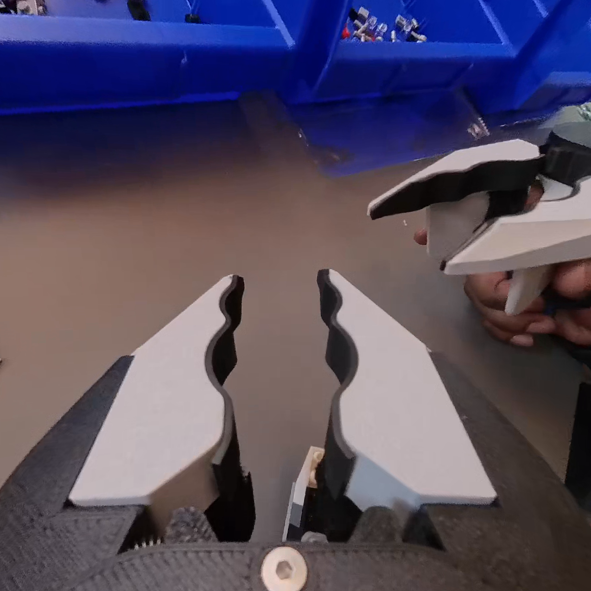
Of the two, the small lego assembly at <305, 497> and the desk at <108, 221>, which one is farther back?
the desk
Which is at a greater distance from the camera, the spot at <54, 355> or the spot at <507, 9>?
the spot at <507, 9>
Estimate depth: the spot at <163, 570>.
47 millimetres
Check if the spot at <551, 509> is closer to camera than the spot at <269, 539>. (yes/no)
yes
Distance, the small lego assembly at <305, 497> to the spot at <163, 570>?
117 millimetres
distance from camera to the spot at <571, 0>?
289 millimetres
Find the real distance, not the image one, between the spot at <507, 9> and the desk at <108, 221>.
338 millimetres
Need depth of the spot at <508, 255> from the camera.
143 millimetres
